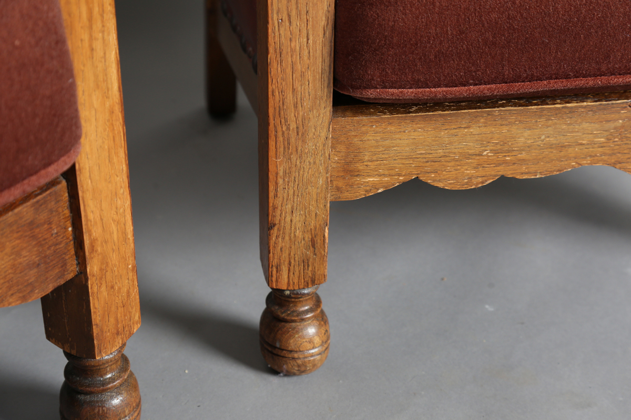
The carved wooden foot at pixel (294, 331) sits seventy-one centimetres from the camera.
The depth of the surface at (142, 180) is one hundred centimetres.
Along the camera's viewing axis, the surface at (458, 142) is sixty-nine centimetres out.
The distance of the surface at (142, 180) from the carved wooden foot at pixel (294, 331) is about thirty-six centimetres.
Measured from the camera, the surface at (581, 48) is sixty-six centimetres away.
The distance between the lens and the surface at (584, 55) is sixty-seven centimetres.
